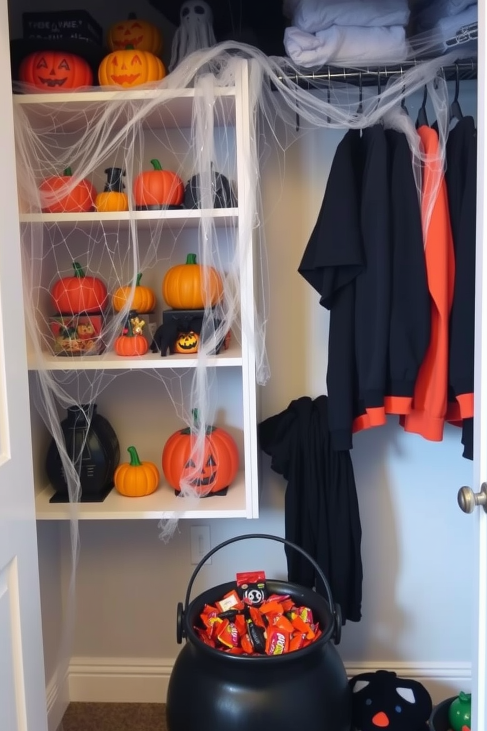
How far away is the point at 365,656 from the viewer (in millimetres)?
2166

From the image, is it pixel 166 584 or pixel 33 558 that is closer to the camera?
pixel 33 558

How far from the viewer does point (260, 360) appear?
1.71m

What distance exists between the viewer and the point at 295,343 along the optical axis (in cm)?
206

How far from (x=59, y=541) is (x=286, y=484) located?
0.74 meters

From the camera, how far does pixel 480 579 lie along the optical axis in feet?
4.33

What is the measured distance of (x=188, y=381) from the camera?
202 cm

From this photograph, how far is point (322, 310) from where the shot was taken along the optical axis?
204 centimetres

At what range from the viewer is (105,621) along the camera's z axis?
7.24ft

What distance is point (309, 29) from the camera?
65.0 inches

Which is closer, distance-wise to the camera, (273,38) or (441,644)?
(273,38)

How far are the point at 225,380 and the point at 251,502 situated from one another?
0.44 m

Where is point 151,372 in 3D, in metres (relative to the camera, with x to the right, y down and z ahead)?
(-0.27, 0.02, 2.01)

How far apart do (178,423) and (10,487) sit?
851 millimetres

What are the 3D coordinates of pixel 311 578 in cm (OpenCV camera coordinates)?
(19, 60, 195)

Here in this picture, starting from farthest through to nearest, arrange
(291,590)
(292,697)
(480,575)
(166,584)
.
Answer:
(166,584), (291,590), (292,697), (480,575)

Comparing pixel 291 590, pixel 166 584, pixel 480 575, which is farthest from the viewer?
pixel 166 584

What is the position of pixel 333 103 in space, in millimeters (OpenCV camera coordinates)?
(248, -725, 1911)

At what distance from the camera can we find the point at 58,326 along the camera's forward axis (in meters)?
1.78

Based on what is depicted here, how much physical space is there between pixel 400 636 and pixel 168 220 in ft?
4.80

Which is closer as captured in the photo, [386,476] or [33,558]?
[33,558]

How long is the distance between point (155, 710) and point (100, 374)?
3.57 feet

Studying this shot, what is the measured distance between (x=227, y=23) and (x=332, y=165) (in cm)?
46
